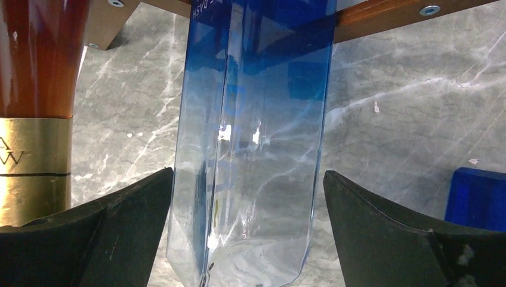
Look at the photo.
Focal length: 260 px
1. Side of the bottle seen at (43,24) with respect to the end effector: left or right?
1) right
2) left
2) left
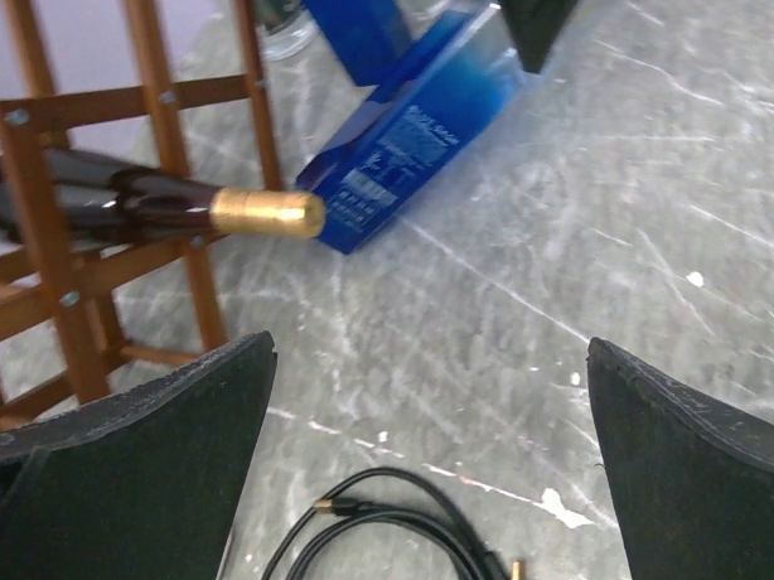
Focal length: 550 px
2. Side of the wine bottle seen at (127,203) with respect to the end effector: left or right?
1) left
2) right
1) left
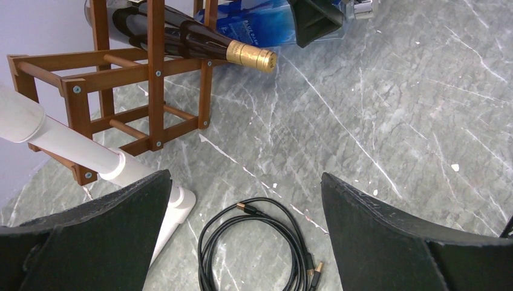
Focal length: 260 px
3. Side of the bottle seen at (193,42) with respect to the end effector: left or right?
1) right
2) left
2) left
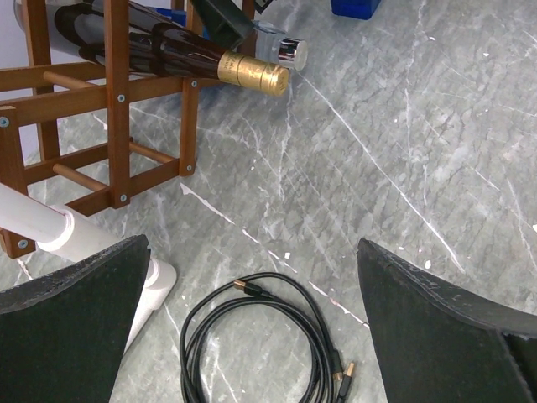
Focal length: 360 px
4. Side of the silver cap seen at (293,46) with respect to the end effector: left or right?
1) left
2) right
2) right
